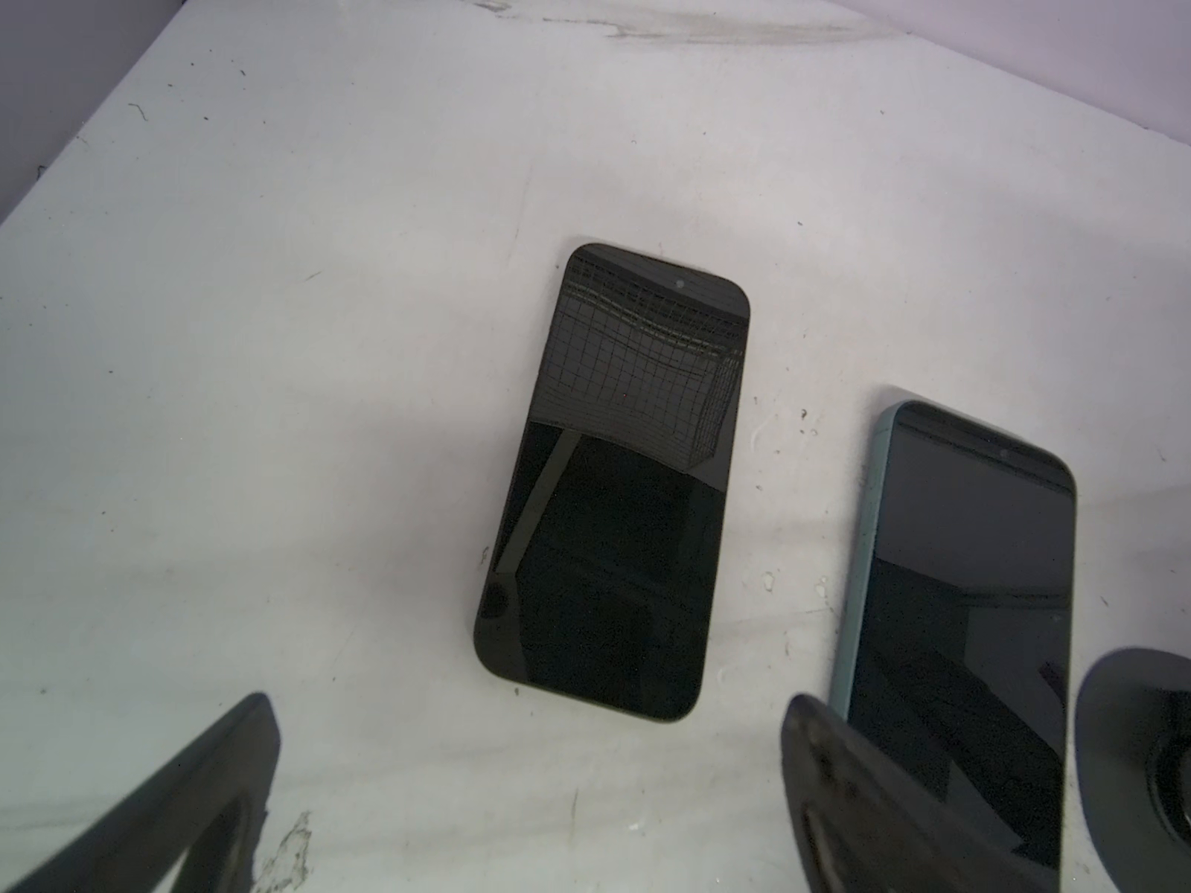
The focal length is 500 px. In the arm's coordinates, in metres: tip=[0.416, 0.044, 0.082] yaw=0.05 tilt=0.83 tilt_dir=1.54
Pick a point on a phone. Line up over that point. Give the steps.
Phone: at (594, 609)
Spot straight below the gripper: (509, 698)
Offset right in the picture ≈ 0.026 m
Offset up in the picture ≈ 0.024 m
Picture right, in the arm's axes = (cos(yaw), sin(yaw)) = (cos(0.05), sin(0.05)) = (0.999, 0.050)
Picture up, in the arm's axes = (-sin(yaw), cos(yaw)) = (-0.050, 0.999)
Move = offset right · picture right + offset up · picture up = 0.026 · (0.999, 0.050) + 0.024 · (-0.050, 0.999) = (0.025, 0.025) m
Goal = tip + move = (0.416, 0.044) + (0.025, 0.025) = (0.441, 0.069) m
Length of the move = √(0.025² + 0.025²) = 0.035 m
Lined up to begin with (within 0.02 m)? 0.035 ≥ 0.02, so no
